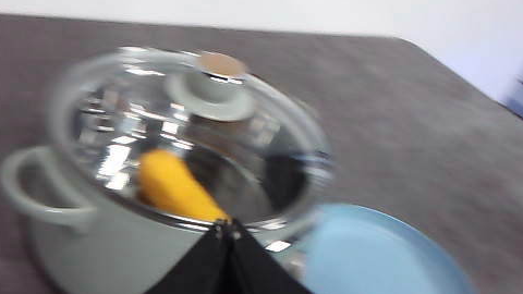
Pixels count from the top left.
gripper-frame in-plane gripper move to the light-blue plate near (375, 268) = right: 16cm, down: 24cm
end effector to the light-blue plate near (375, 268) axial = 33cm
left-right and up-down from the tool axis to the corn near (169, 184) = left: 5cm, down: 11cm
